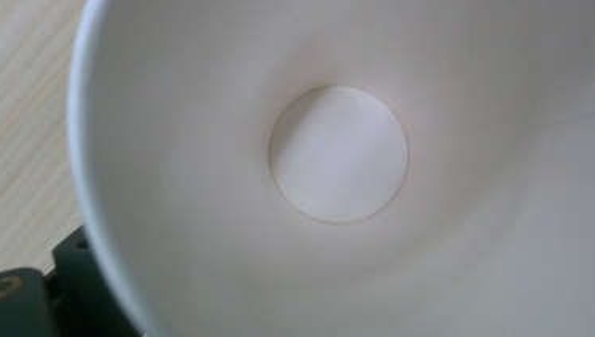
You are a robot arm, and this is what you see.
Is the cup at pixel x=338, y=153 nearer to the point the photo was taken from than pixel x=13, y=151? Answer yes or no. Yes
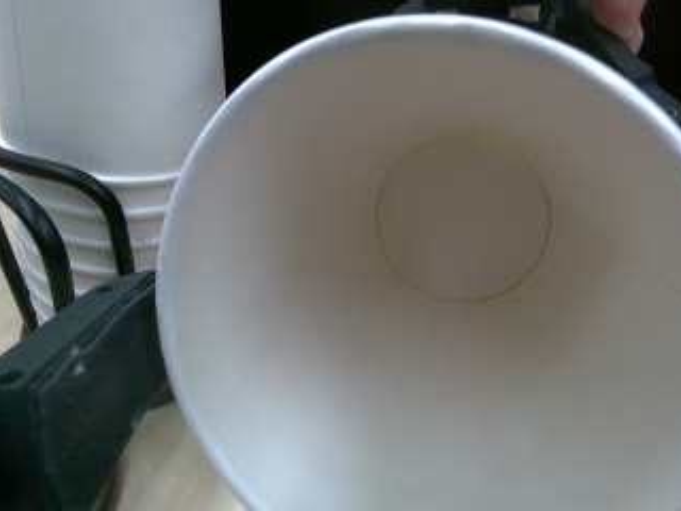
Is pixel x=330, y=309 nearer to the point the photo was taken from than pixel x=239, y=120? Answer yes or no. No
